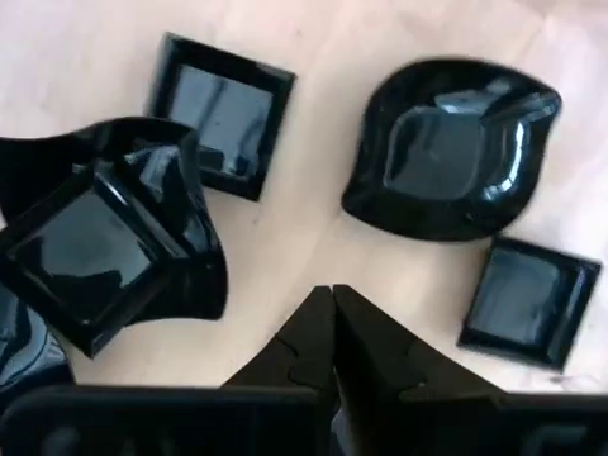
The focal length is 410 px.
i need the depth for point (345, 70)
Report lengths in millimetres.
Close to 203 millimetres.
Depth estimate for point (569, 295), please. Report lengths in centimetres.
Depth: 22.0 centimetres.
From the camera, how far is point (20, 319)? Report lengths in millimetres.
Close to 172 millimetres.
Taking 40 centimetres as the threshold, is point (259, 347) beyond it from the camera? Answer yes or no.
no
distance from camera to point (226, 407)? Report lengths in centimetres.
The camera is 3.5 centimetres from point (226, 407).
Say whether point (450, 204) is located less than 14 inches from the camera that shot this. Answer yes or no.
yes
